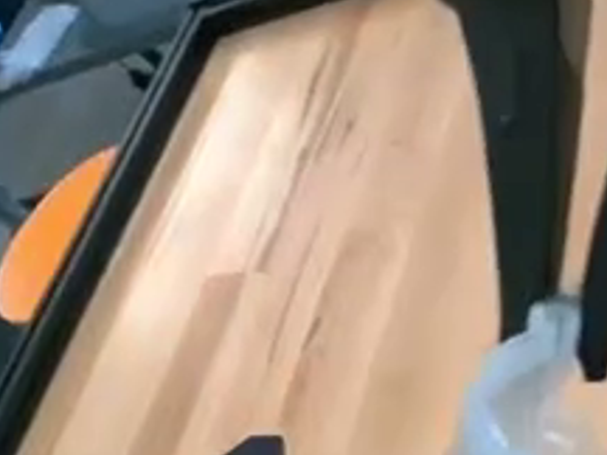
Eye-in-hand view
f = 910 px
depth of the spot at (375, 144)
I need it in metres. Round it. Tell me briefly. The spot at (375, 144) lies at roughly 0.49 metres from the camera.
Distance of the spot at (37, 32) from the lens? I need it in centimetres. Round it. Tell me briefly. The spot at (37, 32) has a depth from the camera of 230 centimetres.
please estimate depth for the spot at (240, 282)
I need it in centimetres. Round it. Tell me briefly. Looking through the camera, the spot at (240, 282) is about 48 centimetres away.
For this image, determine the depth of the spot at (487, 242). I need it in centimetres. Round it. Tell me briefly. The spot at (487, 242) sits 39 centimetres from the camera.
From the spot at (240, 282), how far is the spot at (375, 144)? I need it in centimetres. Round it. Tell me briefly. distance from the spot at (240, 282) to the spot at (375, 144) is roughly 10 centimetres
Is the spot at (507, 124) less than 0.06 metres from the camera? no
